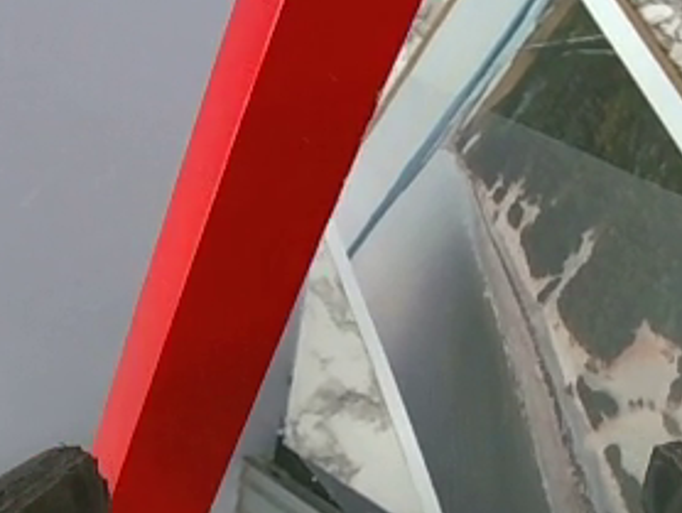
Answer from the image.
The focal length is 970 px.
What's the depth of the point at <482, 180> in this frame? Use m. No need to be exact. Somewhere near 0.61 m.
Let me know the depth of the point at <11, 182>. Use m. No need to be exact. Close to 0.71 m.
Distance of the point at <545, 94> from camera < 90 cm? yep
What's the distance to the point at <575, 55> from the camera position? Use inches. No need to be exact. The camera is 22 in from the point at <575, 55>.
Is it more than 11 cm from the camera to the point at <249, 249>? yep
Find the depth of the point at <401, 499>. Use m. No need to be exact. It's about 0.65 m away.
